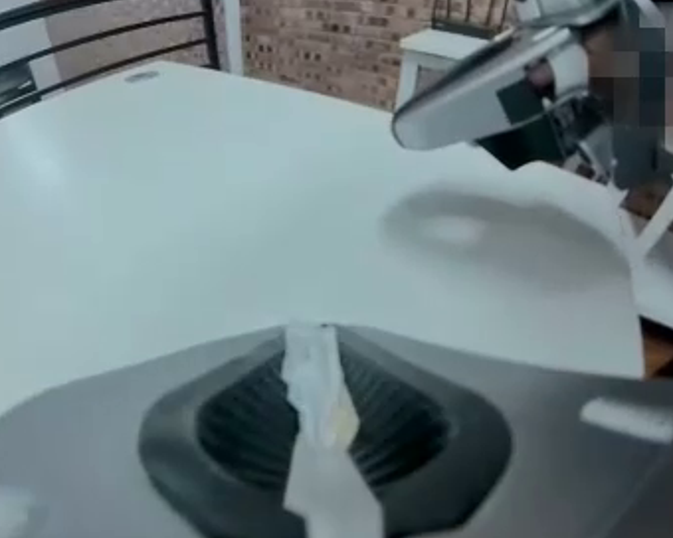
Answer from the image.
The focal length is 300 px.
<question>400 millimeters: is the spot at (84, 279) farther than that from the camera?</question>
<answer>nope</answer>
<question>100 millimeters: is the spot at (377, 179) farther than that from the camera?</question>
<answer>yep</answer>
<question>700 millimeters: is the spot at (373, 111) farther than that from the camera?</question>
<answer>nope</answer>
<question>100 millimeters: is the spot at (478, 238) farther than that from the camera?</question>
<answer>yep</answer>
